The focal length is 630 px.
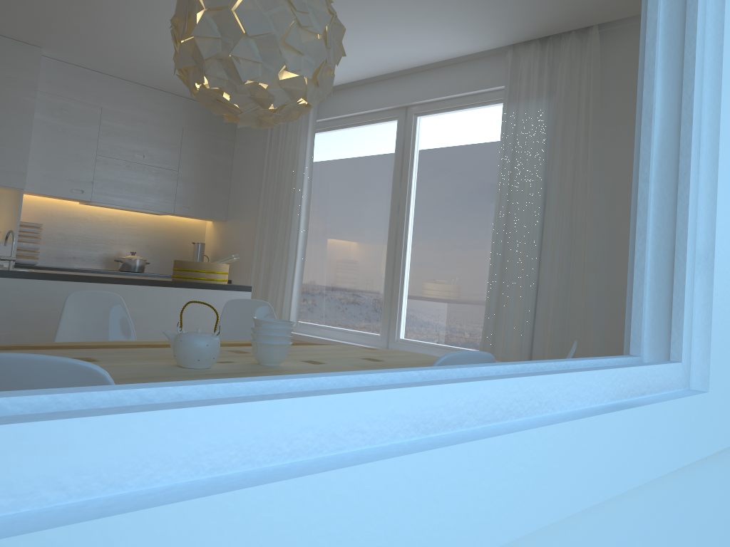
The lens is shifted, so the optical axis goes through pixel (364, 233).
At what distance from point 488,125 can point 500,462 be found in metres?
4.30

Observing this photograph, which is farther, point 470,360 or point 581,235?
point 581,235

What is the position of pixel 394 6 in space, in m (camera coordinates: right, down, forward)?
(0.18, -1.36, 3.78)

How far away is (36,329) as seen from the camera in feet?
11.1

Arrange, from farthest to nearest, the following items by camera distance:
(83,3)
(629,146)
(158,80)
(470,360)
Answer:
(158,80), (83,3), (629,146), (470,360)

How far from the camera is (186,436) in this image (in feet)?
0.80

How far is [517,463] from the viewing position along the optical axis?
380 mm

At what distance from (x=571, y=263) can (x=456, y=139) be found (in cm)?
138

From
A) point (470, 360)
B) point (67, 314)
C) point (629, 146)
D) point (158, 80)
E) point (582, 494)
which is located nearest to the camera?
point (582, 494)

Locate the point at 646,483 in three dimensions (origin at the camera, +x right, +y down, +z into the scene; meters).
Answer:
(0.28, 0.25, 0.63)

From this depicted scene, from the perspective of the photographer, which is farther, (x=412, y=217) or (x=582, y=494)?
(x=412, y=217)

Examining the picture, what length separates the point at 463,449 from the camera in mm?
341

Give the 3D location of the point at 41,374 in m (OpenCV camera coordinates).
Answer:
(-0.47, 0.21, 0.92)

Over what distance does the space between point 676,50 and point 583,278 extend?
3208 mm

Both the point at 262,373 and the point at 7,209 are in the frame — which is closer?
the point at 262,373

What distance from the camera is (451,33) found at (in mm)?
4116

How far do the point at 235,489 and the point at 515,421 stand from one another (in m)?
0.23

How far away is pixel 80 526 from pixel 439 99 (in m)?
4.74

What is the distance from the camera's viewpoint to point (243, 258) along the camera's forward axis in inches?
247

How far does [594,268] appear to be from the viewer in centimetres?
367

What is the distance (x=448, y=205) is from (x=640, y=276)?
13.2ft

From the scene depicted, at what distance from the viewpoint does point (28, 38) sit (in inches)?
193

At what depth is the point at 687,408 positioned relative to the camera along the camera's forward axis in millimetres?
595
